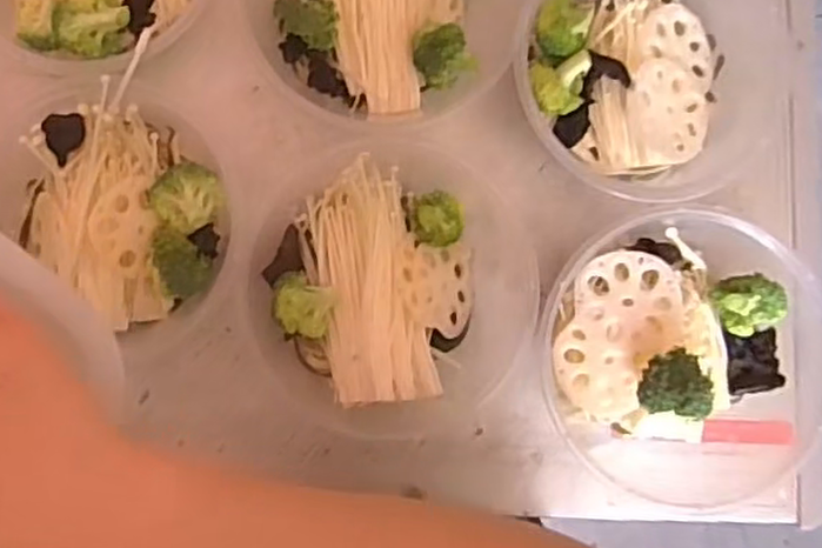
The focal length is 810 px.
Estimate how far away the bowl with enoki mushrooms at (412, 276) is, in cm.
49.0
